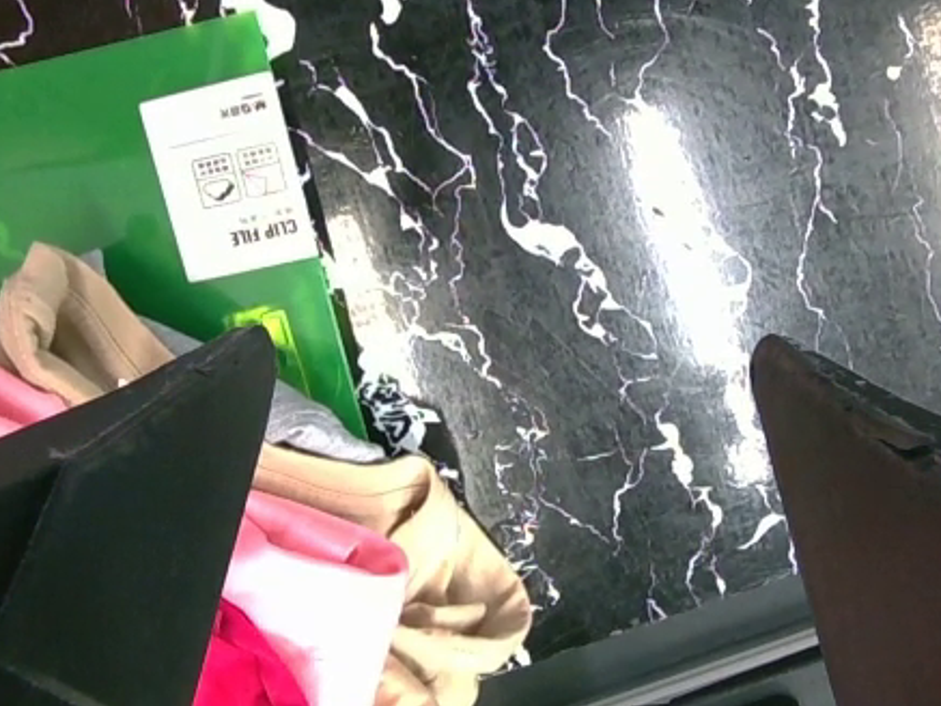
<question>Measured only along the gripper's pointing direction, how far away from the fingertips is the white label? Report lengths in centimetres. Tell me briefly.</question>
<answer>The white label is 15 centimetres ahead.</answer>
<question>hmm, the white label... left of my hand or right? Tell me briefly.</question>
<answer>From what I can see, left.</answer>
<question>How far are the tips of the gripper jaws from the green packet? Report lengths in centimetres. Tell me briefly.</question>
<answer>I estimate 26 centimetres.</answer>
<question>State the distance between the gripper fingertips and the cloth at [317, 582]. Report lengths in centimetres. Tell me briefly.</question>
<answer>approx 16 centimetres</answer>
